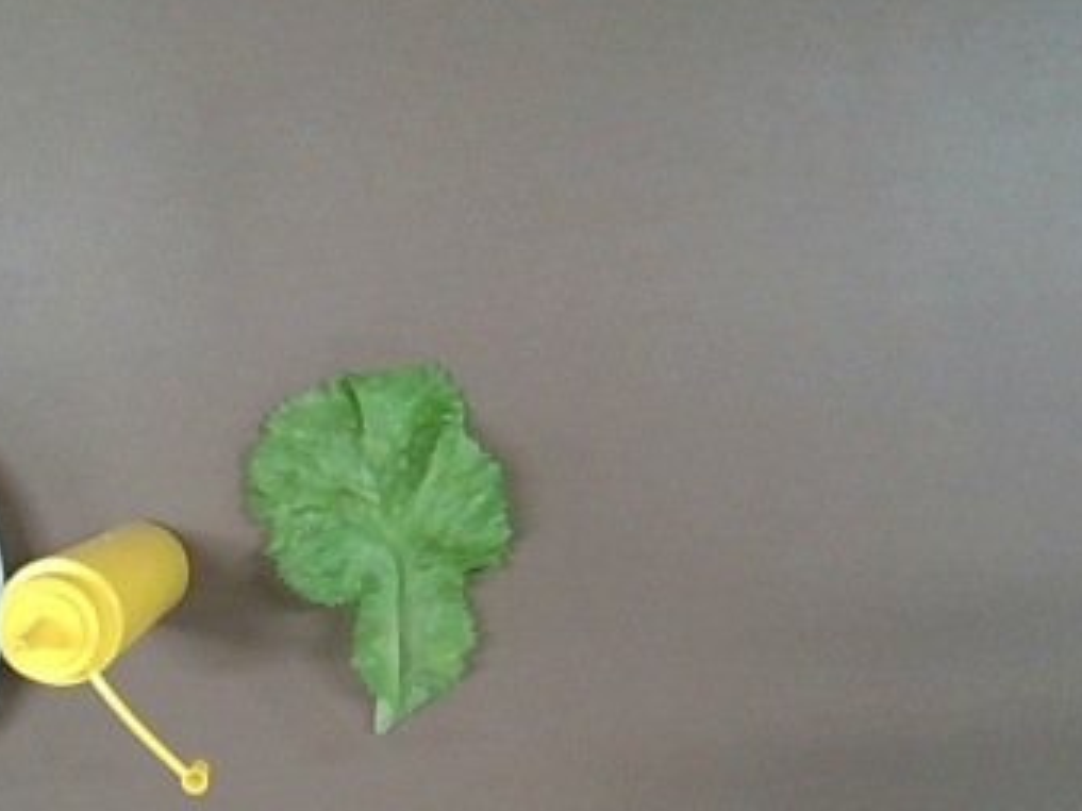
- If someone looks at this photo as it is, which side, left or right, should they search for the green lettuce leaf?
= left
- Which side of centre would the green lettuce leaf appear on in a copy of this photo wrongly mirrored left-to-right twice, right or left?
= left
